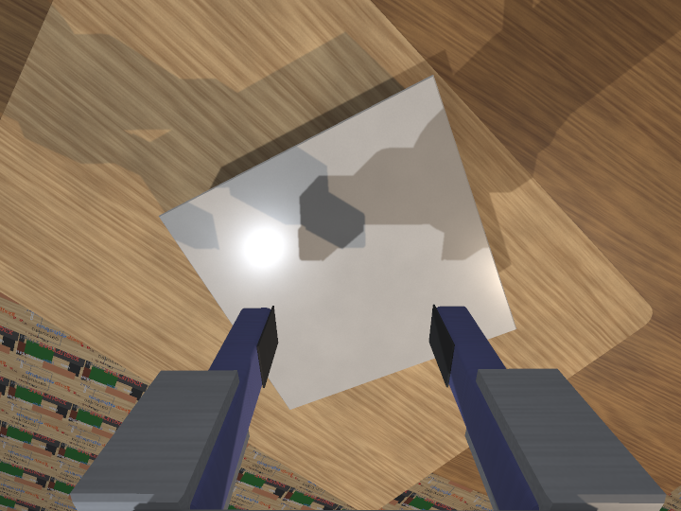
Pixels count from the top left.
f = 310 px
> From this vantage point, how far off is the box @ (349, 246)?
about 187 millimeters
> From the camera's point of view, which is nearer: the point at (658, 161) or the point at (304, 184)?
the point at (304, 184)
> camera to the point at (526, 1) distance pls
about 198 millimeters
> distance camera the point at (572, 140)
about 226 millimeters
